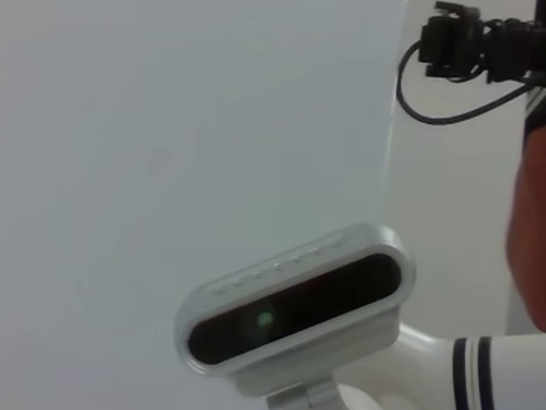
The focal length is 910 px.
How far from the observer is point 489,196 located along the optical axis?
1984mm

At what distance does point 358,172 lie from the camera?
768mm

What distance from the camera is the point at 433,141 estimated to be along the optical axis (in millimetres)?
2002

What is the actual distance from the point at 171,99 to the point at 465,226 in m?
1.307

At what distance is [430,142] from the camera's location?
2001mm

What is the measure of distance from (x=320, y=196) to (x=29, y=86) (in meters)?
0.261

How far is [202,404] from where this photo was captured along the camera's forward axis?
0.714 metres

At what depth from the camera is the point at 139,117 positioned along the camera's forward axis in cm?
75.9

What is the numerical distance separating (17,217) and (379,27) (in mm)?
347

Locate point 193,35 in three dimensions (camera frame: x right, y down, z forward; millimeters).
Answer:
(-68, -145, 779)

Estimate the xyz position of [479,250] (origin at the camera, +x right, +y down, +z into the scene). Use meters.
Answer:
(0.437, 0.097, 1.958)

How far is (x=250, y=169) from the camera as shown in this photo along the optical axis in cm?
75.8

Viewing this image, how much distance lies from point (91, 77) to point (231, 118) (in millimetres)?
122

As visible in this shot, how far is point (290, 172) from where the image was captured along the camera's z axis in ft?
2.497

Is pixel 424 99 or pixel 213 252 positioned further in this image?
pixel 424 99

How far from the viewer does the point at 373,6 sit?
2.627ft

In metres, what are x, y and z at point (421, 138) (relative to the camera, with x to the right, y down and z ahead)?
(0.321, -0.145, 2.003)

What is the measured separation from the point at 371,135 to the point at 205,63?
15.3 centimetres

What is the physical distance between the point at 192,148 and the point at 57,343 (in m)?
0.193

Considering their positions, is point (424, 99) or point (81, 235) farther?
point (424, 99)

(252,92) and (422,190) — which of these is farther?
(422,190)
